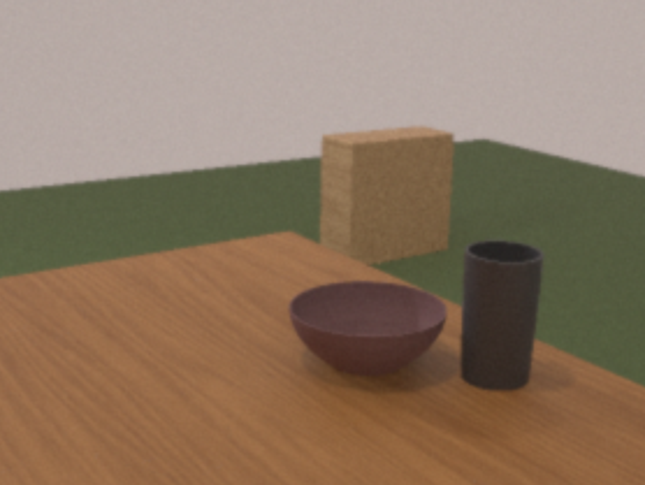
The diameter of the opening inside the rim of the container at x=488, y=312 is 5.7 centimeters.
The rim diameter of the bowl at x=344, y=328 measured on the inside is 13.0 centimeters.
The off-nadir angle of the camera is 73°.
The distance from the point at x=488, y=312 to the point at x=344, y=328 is 15.9 centimeters.
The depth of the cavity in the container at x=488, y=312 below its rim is 10.5 centimeters.
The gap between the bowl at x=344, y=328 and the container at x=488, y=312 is 1.3 centimeters.
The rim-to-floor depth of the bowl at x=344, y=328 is 4.6 centimeters.
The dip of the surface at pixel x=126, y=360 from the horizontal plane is 0°.
